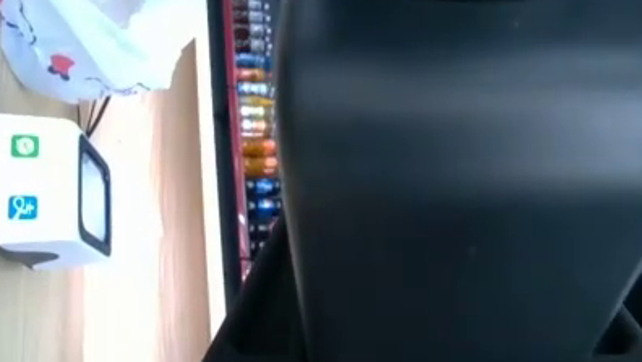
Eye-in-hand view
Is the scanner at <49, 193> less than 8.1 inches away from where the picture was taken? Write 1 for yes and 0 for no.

0

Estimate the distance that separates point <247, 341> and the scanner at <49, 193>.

13.0 inches

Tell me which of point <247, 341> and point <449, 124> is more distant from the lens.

point <247, 341>

